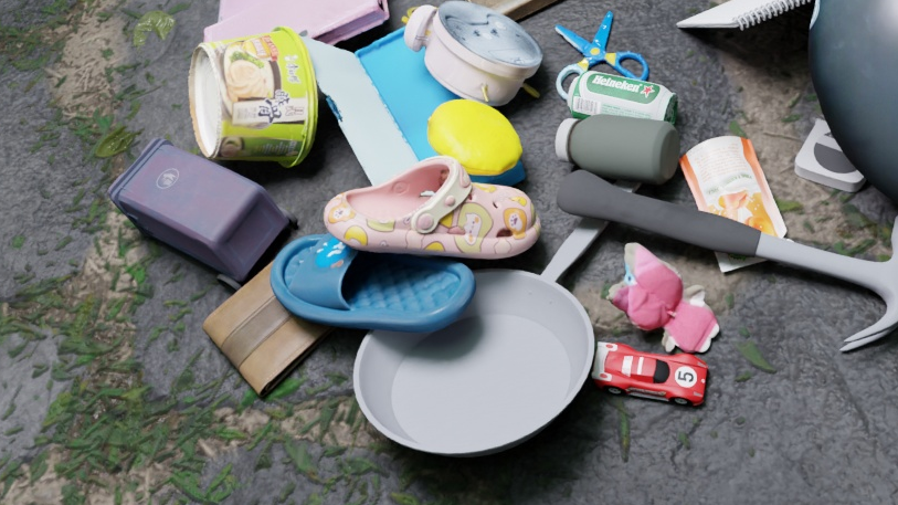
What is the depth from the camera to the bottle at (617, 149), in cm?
95.0
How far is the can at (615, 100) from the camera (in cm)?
99.4
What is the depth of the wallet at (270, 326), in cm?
95.1
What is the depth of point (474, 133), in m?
0.933
